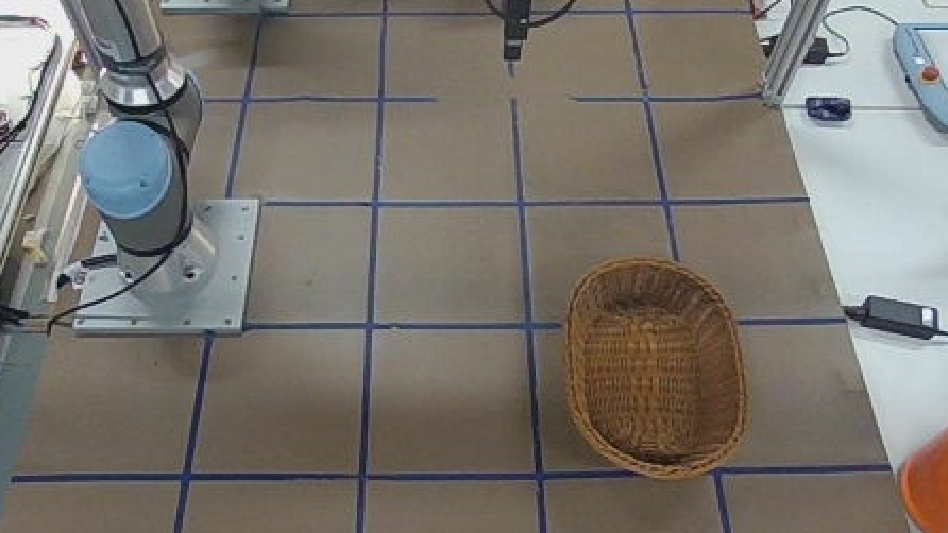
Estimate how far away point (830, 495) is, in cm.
104.8
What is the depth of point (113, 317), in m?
1.18
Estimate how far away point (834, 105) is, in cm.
150.2
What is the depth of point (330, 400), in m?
1.12
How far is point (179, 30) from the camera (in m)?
1.52
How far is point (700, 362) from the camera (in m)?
1.12
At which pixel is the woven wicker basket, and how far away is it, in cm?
(655, 347), 114.1 cm
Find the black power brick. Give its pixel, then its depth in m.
(874, 311), 1.266 m
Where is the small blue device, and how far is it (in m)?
(823, 107), 1.496 m
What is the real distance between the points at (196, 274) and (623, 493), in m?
0.70
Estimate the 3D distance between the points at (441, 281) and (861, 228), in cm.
75.9
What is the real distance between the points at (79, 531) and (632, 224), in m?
0.94
